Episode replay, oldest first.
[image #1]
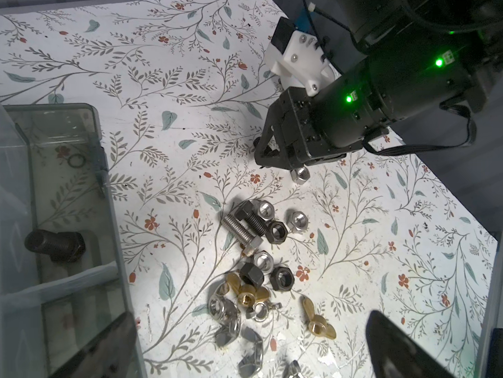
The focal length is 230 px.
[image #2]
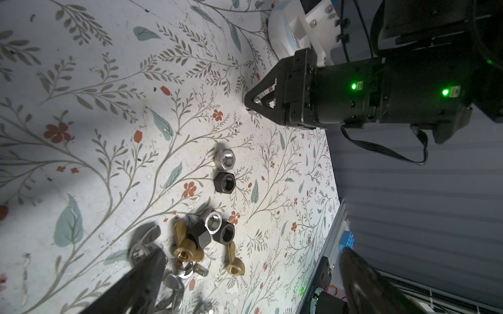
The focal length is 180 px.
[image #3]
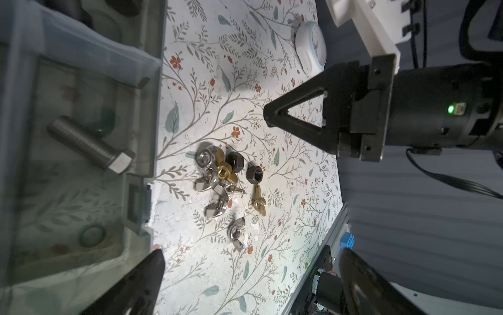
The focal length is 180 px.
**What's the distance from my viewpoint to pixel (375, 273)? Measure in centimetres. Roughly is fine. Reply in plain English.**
Maybe 7 centimetres.

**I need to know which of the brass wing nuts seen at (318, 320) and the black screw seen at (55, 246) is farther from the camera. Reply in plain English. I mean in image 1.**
The brass wing nuts is further away.

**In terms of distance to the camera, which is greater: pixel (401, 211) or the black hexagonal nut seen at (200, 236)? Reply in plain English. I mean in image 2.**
Pixel (401, 211), by depth.

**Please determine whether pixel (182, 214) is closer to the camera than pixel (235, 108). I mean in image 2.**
Yes.

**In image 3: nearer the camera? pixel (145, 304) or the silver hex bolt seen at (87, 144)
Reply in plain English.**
Going with pixel (145, 304).

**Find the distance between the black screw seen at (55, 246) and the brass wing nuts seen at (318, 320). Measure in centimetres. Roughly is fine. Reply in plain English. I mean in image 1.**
Close to 25 centimetres.

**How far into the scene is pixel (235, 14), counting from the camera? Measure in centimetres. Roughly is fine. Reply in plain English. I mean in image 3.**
26 centimetres from the camera.

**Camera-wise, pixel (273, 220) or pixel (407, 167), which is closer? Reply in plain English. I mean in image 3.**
Pixel (273, 220), by the look of it.

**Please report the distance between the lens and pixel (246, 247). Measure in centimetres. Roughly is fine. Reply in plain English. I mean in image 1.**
I'd say 25 centimetres.

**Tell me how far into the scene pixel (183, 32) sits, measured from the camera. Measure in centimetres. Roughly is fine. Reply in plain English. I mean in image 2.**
Looks like 19 centimetres.

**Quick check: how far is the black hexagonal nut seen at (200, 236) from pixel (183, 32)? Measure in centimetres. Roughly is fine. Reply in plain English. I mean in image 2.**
About 20 centimetres, straight-line.

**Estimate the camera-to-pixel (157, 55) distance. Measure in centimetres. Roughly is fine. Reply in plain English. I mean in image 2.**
17 centimetres, roughly.

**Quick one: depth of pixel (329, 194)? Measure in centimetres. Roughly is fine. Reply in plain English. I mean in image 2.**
About 49 centimetres.

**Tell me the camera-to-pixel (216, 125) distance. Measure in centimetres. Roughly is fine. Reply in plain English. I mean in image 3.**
Its depth is about 23 centimetres.

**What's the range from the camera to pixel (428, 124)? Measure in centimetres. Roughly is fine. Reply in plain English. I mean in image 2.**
That's 15 centimetres.

